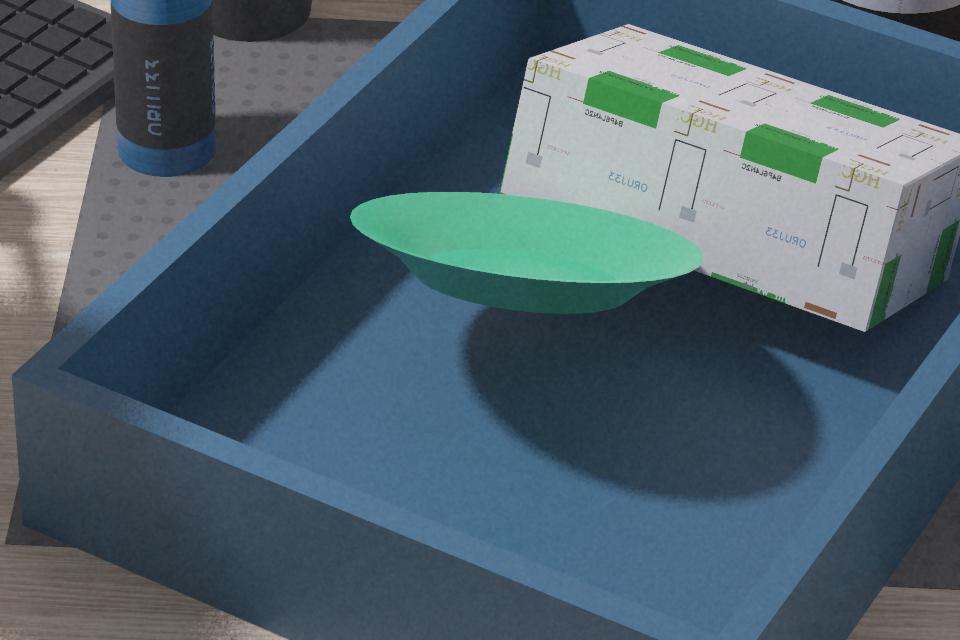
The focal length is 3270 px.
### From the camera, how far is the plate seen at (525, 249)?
Its depth is about 1.34 m.

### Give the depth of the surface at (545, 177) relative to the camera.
The surface at (545, 177) sits about 1.37 m away.

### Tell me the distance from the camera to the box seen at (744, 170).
Roughly 1.32 m from the viewpoint.

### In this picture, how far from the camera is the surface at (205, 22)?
Maybe 1.41 m.

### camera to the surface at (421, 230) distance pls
It's roughly 1.33 m from the lens.

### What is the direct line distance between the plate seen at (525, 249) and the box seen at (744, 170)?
~0.10 m

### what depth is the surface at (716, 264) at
1.34 m or so.

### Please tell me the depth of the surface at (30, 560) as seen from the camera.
Approximately 1.25 m.

